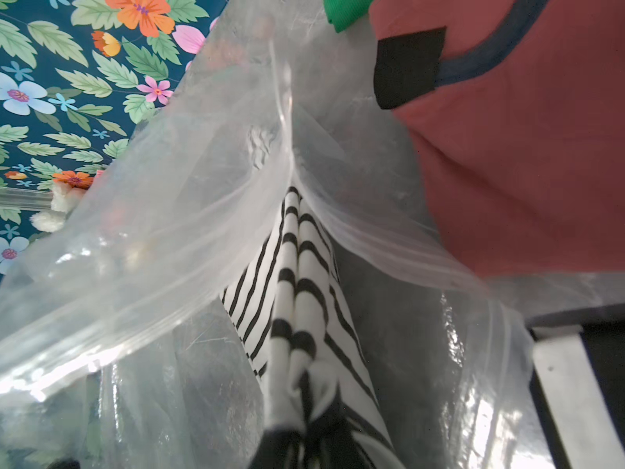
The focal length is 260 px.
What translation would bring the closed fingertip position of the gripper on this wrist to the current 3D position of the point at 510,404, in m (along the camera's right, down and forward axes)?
(0.108, 0.034, 0.049)

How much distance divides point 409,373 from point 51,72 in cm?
59.7

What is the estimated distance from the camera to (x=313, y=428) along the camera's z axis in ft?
0.22

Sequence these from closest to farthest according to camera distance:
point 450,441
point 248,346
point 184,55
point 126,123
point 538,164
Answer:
point 538,164 < point 450,441 < point 248,346 < point 184,55 < point 126,123

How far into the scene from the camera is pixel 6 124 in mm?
442

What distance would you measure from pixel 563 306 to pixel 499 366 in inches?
1.66

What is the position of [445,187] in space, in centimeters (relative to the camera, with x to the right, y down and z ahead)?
(6.9, -2.3, 14.2)

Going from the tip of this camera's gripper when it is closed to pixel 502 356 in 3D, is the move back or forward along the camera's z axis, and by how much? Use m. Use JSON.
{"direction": "forward", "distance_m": 0.052}

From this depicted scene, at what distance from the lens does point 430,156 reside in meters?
0.15

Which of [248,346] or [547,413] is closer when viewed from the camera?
[547,413]

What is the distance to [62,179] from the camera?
626 mm

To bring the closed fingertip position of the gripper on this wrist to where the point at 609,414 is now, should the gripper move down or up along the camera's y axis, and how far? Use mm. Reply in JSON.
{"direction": "down", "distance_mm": 21}

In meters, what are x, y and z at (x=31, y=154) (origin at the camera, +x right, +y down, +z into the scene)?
(-0.604, -0.160, 0.524)

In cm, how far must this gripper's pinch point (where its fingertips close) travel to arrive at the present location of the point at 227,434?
28.3

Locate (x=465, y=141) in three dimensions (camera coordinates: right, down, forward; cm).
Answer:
(7.5, -4.3, 13.3)

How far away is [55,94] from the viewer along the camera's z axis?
1.351ft

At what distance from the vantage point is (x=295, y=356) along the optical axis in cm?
8.2

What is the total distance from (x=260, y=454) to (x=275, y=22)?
13.37 inches

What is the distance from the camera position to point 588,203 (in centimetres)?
11.1

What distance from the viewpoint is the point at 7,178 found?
575mm

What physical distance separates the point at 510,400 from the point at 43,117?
2.381 ft

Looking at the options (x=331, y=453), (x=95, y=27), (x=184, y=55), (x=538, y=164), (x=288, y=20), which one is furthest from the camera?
(x=184, y=55)

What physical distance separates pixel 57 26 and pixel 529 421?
0.59 m

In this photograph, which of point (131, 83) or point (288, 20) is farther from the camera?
point (131, 83)

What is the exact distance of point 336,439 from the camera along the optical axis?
2.57 inches

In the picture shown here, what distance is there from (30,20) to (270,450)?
0.53 meters

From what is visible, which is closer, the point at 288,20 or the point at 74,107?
the point at 288,20
